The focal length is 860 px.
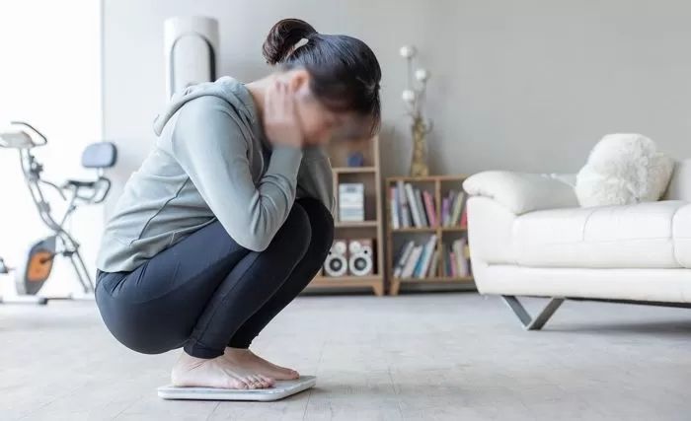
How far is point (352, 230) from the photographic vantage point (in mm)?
5492

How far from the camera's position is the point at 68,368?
2.23 m

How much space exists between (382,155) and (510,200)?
8.27ft

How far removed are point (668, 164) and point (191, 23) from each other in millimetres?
2898

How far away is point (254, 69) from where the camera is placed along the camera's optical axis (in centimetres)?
548

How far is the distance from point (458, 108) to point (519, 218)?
8.44 ft

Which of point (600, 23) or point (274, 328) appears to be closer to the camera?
point (274, 328)

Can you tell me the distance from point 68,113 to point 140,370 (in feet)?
12.3

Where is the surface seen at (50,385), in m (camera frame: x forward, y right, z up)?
(1.93, -0.66, -0.40)

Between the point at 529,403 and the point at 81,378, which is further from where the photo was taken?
the point at 81,378

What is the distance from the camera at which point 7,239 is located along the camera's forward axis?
547 centimetres

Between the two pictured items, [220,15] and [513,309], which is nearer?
[513,309]

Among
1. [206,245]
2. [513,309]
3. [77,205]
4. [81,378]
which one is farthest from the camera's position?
[77,205]

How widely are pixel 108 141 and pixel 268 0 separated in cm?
137

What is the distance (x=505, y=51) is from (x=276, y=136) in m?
4.19

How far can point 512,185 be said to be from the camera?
315 centimetres

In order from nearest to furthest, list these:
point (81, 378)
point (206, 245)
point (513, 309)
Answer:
point (206, 245), point (81, 378), point (513, 309)

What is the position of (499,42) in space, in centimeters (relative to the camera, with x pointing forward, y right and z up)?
(552, 100, 108)

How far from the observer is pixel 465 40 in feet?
18.1

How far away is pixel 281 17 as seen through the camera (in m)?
5.55

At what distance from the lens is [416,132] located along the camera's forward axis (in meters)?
5.35

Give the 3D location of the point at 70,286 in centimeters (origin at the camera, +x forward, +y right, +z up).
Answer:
(544, -175, -48)

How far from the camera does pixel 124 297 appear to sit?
1589mm
